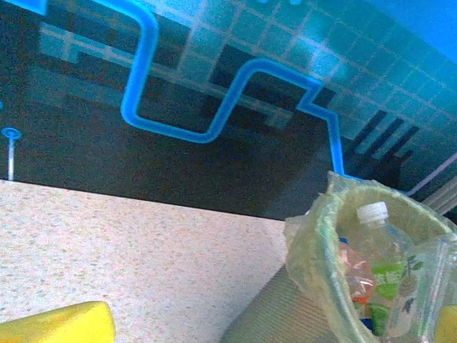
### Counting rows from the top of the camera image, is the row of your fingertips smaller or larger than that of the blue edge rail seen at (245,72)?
Larger

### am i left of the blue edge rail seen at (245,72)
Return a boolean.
False

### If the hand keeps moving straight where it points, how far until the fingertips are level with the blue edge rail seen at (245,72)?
37.0 cm

